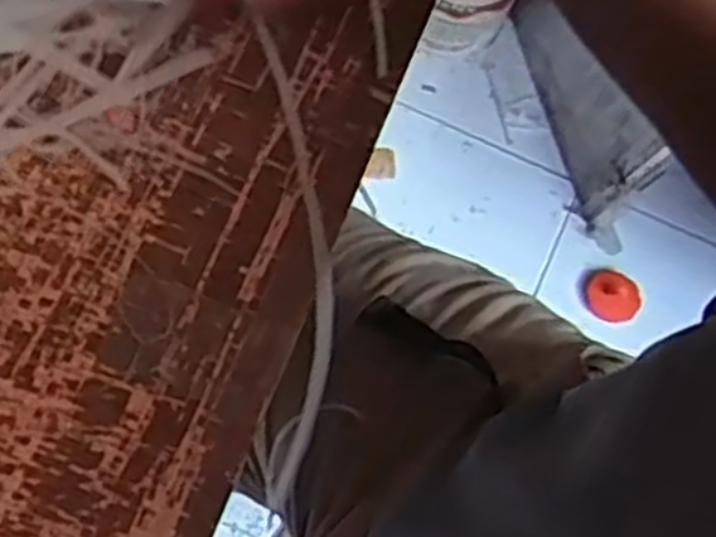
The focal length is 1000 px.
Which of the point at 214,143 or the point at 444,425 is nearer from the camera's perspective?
the point at 214,143

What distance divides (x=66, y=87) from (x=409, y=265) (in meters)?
0.304

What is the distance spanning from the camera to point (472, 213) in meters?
1.474

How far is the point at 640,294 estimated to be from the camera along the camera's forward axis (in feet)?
4.753

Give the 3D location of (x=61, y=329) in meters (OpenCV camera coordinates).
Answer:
(-0.133, 0.028, 0.436)

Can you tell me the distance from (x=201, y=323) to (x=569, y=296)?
3.501ft

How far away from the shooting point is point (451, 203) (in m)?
1.479

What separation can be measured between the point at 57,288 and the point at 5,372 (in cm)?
4.4

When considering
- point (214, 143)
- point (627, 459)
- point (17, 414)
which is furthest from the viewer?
point (214, 143)

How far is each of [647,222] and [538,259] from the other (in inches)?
6.00

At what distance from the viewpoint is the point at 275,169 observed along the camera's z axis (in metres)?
0.476

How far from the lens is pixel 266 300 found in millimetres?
457

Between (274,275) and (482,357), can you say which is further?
(482,357)

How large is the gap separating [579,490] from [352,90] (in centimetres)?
22.4

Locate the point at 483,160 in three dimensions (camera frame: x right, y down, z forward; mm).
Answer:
(183, -159, 1501)

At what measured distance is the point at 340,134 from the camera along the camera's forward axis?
488 millimetres

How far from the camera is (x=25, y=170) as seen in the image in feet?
1.486

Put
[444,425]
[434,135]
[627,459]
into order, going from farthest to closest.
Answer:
1. [434,135]
2. [444,425]
3. [627,459]

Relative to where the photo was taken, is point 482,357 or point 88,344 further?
point 482,357

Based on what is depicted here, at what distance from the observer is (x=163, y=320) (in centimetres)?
44.4

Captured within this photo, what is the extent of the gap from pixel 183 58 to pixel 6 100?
8.5 cm

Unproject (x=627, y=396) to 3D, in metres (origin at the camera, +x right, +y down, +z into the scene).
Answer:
(0.093, 0.044, 0.362)

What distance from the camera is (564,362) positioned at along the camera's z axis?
646 mm
